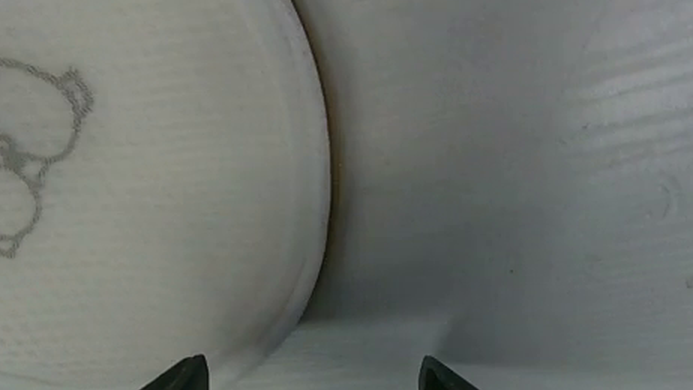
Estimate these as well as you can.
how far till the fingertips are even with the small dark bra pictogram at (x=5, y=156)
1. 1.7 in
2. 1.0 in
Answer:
1
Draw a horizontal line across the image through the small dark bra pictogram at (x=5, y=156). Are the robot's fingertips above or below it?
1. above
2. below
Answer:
2
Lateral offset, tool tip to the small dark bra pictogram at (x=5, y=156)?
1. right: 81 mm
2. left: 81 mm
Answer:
2
